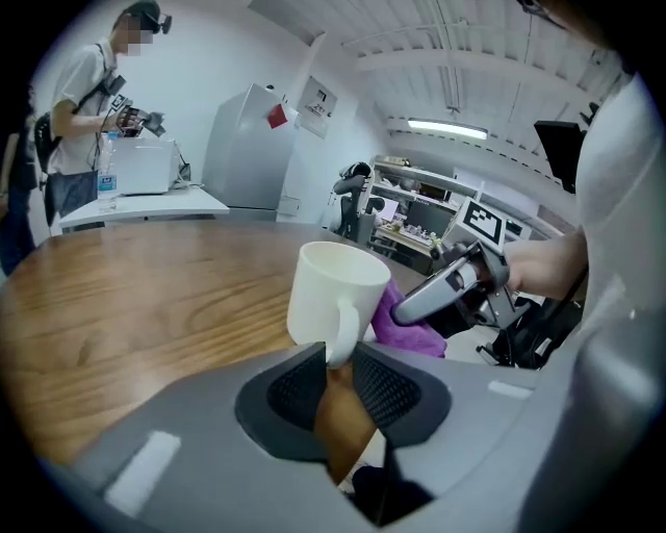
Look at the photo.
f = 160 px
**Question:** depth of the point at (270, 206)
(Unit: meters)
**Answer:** 1.25

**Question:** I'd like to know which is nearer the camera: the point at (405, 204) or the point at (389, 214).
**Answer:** point at (389, 214)

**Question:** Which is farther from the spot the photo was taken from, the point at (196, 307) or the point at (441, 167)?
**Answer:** point at (441, 167)

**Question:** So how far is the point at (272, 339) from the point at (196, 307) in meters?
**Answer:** 0.10

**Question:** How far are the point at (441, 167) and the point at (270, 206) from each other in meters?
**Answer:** 3.56

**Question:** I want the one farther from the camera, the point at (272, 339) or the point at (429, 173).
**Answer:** point at (429, 173)

